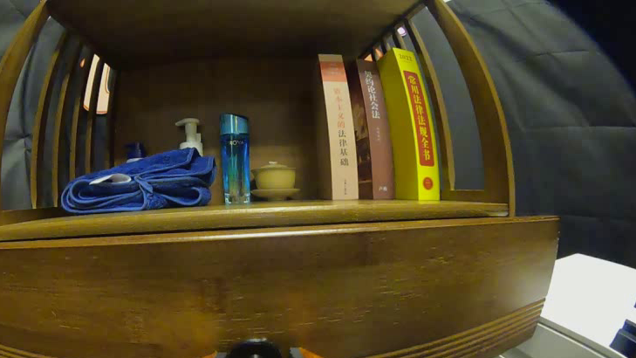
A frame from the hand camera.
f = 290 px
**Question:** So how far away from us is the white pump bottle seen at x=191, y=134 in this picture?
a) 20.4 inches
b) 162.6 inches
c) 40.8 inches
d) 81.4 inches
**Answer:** a

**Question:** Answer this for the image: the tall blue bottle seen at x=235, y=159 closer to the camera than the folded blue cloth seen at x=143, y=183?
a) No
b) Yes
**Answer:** a

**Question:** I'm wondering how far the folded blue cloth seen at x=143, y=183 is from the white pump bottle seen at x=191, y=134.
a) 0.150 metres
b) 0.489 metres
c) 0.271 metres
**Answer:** c

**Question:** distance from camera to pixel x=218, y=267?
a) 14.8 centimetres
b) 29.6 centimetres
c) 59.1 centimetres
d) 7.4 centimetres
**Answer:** a

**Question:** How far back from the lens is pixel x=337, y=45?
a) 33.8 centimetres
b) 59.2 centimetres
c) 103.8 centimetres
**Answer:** b

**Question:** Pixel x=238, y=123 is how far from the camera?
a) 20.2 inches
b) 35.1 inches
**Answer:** a

